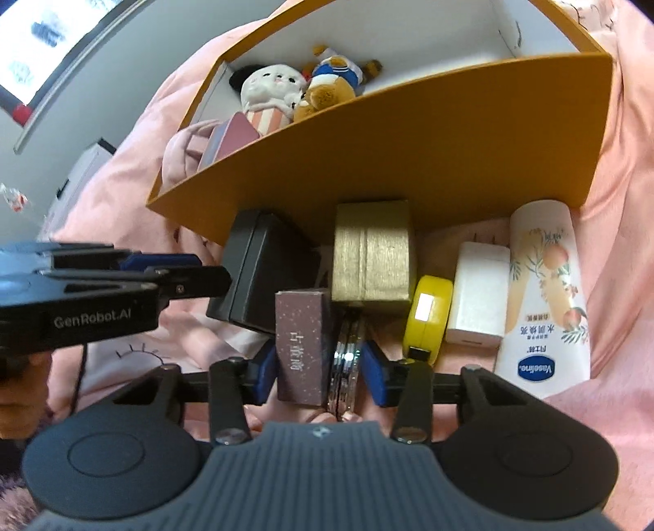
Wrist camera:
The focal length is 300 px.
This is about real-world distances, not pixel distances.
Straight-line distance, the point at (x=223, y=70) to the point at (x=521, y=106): 30.4 cm.
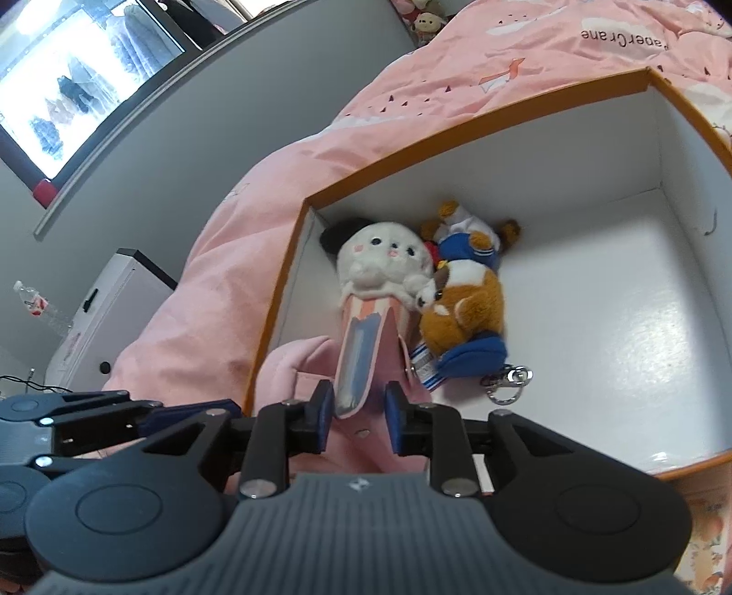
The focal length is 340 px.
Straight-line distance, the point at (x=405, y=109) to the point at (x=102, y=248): 108.7 cm.
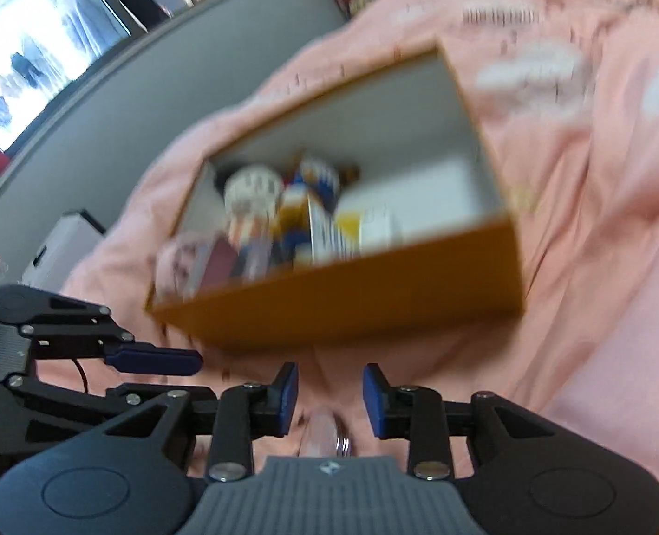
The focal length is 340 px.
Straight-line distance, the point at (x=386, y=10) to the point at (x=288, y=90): 46.7 cm.
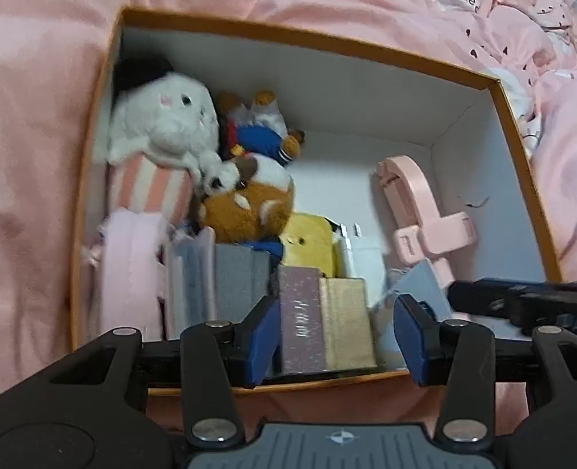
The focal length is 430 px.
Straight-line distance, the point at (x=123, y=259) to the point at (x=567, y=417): 16.5 cm.
